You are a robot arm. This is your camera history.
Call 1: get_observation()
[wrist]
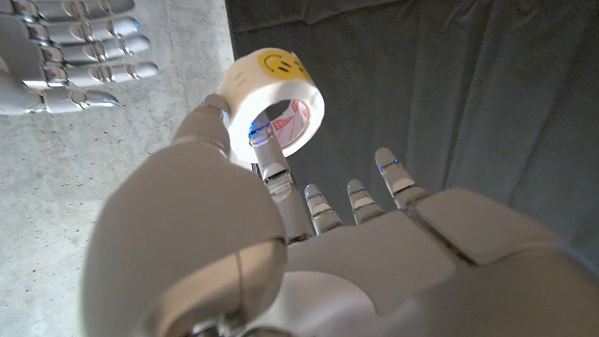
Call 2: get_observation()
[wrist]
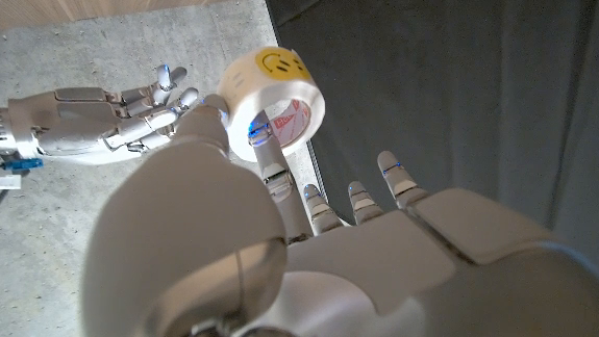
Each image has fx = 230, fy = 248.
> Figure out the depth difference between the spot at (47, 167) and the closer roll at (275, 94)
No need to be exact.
53 cm
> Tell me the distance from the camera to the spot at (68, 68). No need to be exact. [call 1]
27 cm
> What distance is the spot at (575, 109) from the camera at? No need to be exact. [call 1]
31 cm
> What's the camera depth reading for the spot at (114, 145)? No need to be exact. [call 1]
76 cm
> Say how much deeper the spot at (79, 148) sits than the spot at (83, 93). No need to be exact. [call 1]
44 cm
